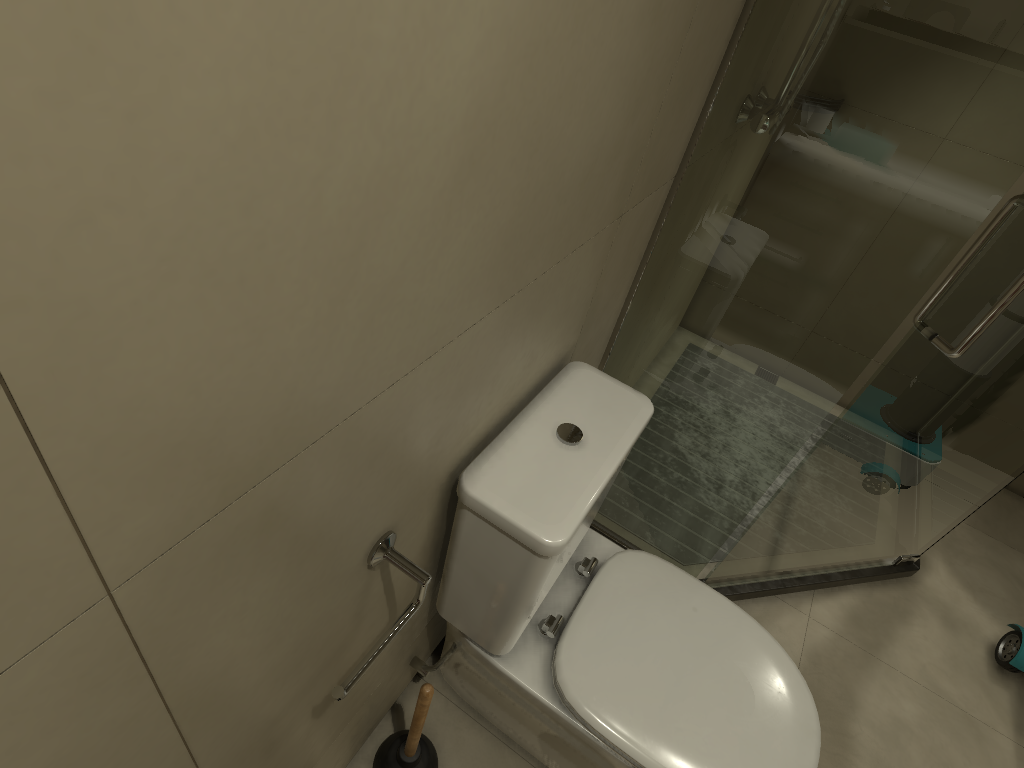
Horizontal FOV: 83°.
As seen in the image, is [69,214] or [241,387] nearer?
[69,214]

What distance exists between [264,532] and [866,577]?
6.280 ft

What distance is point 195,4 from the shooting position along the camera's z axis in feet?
0.739

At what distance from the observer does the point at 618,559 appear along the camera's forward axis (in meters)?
1.156

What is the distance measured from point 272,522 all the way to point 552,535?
15.37 inches

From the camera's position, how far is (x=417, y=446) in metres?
0.653

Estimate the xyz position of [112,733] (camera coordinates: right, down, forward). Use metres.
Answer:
(-0.290, 0.254, 0.421)

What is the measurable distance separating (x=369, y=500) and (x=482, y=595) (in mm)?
377

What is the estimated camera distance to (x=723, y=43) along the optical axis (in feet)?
3.012

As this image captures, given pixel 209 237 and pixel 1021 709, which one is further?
pixel 1021 709

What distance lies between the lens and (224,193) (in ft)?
0.912

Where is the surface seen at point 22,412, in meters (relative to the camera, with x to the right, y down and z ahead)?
(-0.208, 0.012, 0.247)

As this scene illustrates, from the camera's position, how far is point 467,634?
1.005 m

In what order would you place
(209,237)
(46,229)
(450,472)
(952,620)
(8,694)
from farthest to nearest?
(952,620) > (450,472) > (8,694) > (209,237) > (46,229)

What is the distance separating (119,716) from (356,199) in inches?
15.91

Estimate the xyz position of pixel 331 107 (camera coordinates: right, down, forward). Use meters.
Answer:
(-0.096, -0.147, 0.308)

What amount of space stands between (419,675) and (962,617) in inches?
66.17

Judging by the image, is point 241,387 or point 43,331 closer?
point 43,331

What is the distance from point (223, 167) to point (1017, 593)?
2.582 metres

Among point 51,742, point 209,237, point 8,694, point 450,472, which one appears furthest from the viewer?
point 450,472

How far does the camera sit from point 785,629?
164.5 centimetres

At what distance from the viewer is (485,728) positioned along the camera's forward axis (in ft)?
4.265

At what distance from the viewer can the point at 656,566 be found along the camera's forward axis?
1.162m
